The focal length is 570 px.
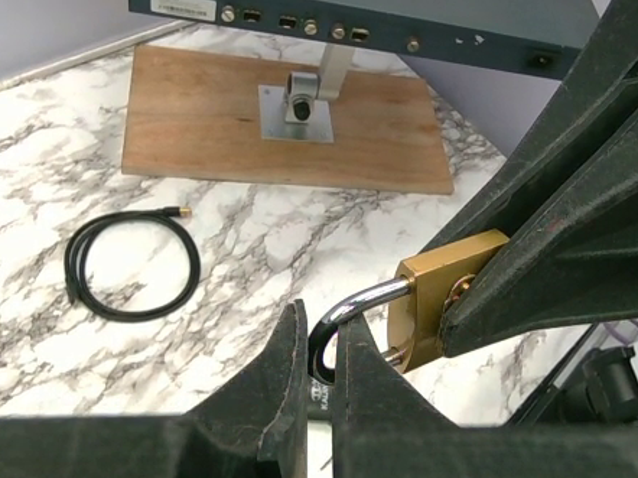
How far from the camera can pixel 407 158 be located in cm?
80.6

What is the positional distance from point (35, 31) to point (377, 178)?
467mm

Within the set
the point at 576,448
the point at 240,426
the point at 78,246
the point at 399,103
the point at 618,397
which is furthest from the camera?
the point at 399,103

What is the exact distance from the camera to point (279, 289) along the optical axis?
0.67 metres

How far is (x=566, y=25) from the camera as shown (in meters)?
0.53

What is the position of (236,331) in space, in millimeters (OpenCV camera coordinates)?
(-90, 102, 628)

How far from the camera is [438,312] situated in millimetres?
145

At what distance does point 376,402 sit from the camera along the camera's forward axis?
3.32 inches

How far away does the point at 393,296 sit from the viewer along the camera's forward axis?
0.14m

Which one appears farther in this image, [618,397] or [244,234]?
[244,234]

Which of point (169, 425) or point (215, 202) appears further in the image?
point (215, 202)

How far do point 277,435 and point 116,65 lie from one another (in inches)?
32.21

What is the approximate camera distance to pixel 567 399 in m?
0.63

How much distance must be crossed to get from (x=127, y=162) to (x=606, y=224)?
0.64 m

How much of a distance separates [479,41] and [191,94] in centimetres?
42.2

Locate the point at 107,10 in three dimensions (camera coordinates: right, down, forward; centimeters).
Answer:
(-27.8, -30.1, 76.7)

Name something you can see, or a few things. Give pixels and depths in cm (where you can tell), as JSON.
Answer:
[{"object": "black cable coil", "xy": [132, 266]}, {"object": "stand", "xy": [282, 120], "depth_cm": 78.6}, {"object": "silver shackle", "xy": [355, 311], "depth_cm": 13.4}]

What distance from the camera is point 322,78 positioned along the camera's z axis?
731 millimetres
